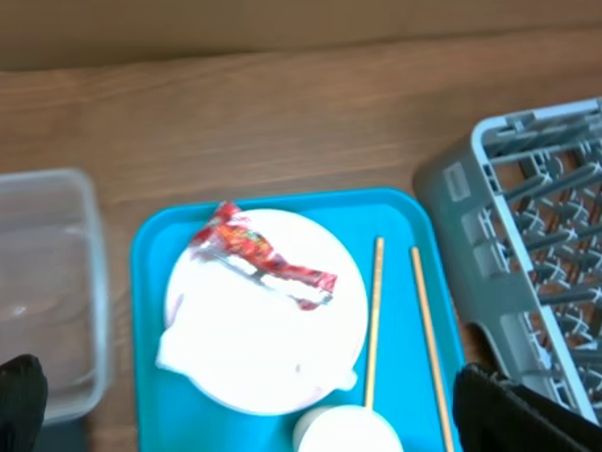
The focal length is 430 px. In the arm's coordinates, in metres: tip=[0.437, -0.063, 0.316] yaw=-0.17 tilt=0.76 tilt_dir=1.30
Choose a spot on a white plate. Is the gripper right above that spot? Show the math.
White plate: pixel (272, 349)
Going straight down, the gripper lands at: (219, 365)
Offset right in the image ≈ 0.048 m
Offset up in the image ≈ 0.014 m
Image right, in the arm's axes = (cos(yaw), sin(yaw)) = (cos(-0.17), sin(-0.17)) = (0.986, -0.169)
Image up, in the arm's axes = (-sin(yaw), cos(yaw)) = (0.169, 0.986)
Move = offset right × image right + offset up × image up = 0.048 × (0.986, -0.169) + 0.014 × (0.169, 0.986) = (0.050, 0.006) m
New position = tip + move = (0.437, -0.063) + (0.050, 0.006) = (0.487, -0.057) m
Distance to move = √(0.050² + 0.006²) = 0.050 m
Lined up (within 0.02 m)? 0.050 ≥ 0.02, so no
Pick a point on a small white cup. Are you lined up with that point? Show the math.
Small white cup: pixel (343, 432)
Going straight down, the gripper lands at: (219, 365)
Offset right in the image ≈ 0.089 m
Offset up in the image ≈ -0.046 m
Image right, in the arm's axes = (cos(yaw), sin(yaw)) = (cos(-0.17), sin(-0.17)) = (0.986, -0.169)
Image up, in the arm's axes = (-sin(yaw), cos(yaw)) = (0.169, 0.986)
Move = offset right × image right + offset up × image up = 0.089 × (0.986, -0.169) + (-0.046) × (0.169, 0.986) = (0.080, -0.060) m
New position = tip + move = (0.437, -0.063) + (0.080, -0.060) = (0.517, -0.123) m
Distance to move = √(0.080² + (-0.060)²) = 0.100 m
Lined up (within 0.02 m)? 0.100 ≥ 0.02, so no
